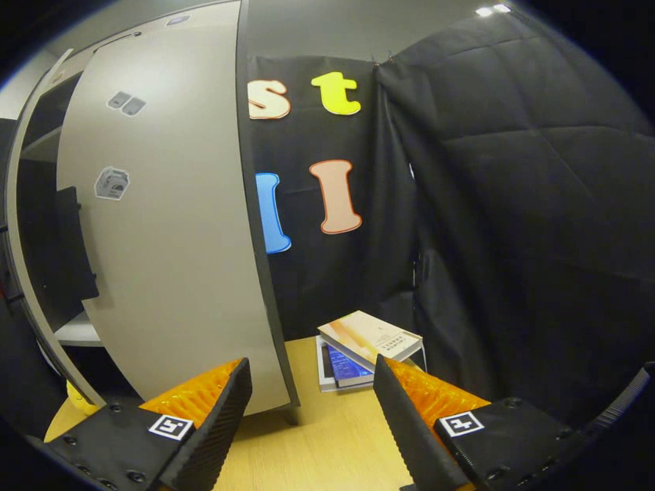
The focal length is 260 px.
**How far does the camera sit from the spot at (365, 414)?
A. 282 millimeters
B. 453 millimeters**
B. 453 millimeters

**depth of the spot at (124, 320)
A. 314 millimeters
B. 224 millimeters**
B. 224 millimeters

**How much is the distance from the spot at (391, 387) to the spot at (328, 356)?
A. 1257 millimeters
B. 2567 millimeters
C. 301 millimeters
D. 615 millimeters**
D. 615 millimeters

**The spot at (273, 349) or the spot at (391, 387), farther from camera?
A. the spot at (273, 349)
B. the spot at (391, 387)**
A. the spot at (273, 349)

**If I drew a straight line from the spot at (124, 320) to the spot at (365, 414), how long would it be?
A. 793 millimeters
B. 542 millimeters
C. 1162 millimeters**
B. 542 millimeters

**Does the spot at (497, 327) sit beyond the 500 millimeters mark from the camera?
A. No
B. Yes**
B. Yes

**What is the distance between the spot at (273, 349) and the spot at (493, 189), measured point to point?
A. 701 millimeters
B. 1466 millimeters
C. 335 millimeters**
A. 701 millimeters

